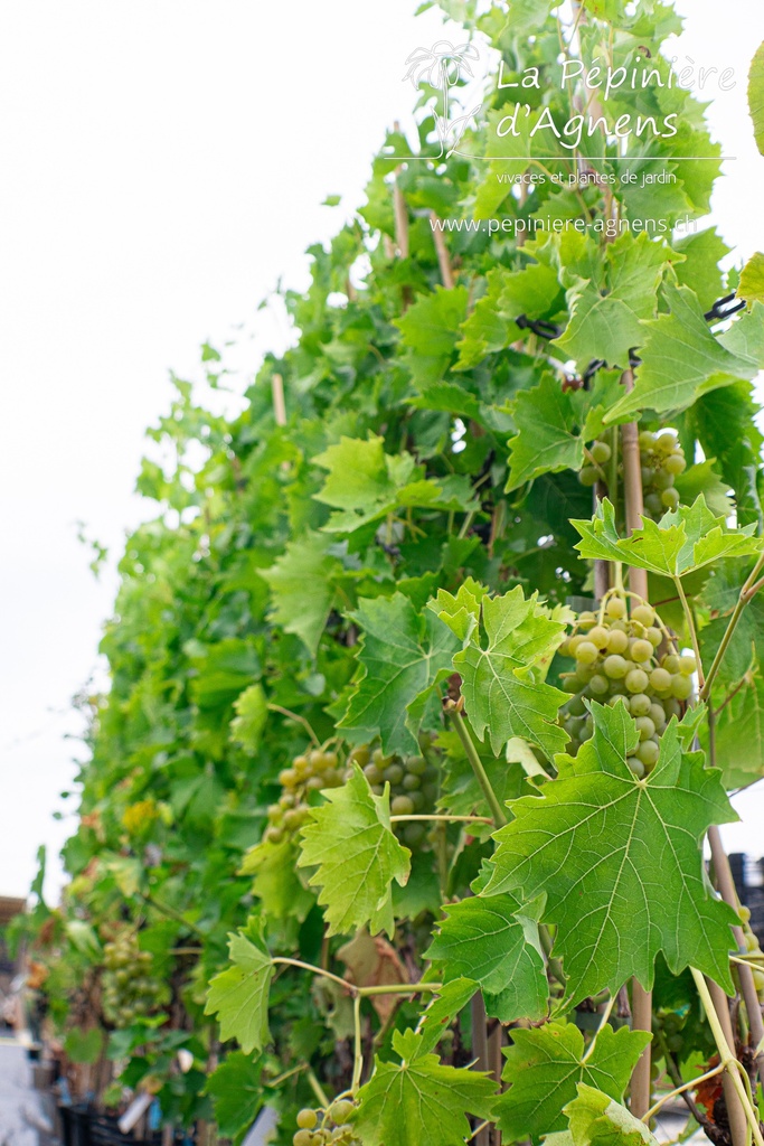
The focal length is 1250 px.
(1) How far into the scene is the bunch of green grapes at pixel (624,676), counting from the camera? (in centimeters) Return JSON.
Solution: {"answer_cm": 82.6}
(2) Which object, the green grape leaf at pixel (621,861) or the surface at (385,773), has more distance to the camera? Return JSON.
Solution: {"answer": "surface at (385,773)"}
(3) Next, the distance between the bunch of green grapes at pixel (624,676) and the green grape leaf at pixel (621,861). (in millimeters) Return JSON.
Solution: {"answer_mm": 168}
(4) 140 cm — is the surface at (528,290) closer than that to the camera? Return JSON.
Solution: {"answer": true}
